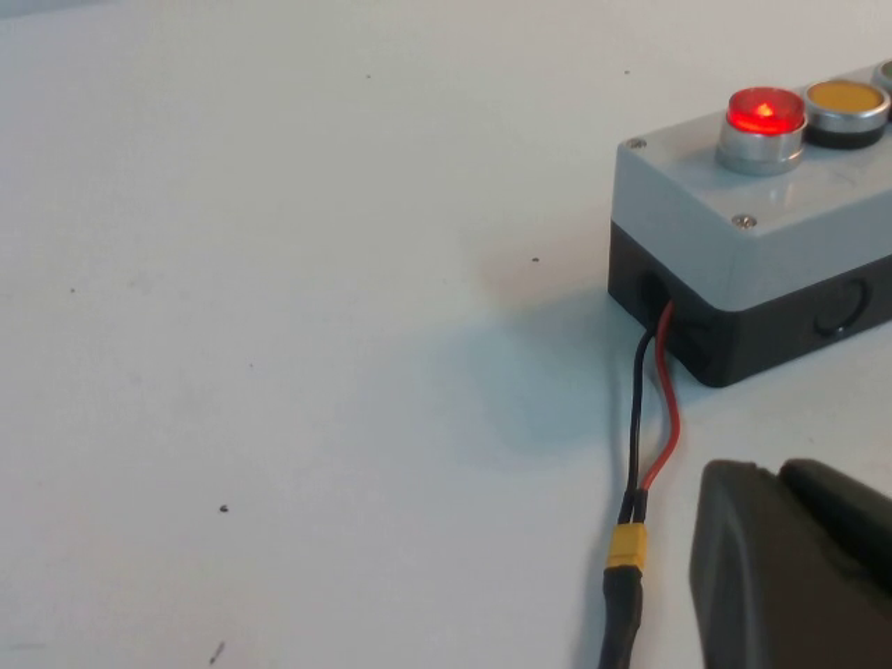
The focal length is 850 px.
Prompt: Width of the yellow connector greater than 0.9 in?
Response: no

Prompt: Report the depth value at the yellow connector.
Response: 9.7 in

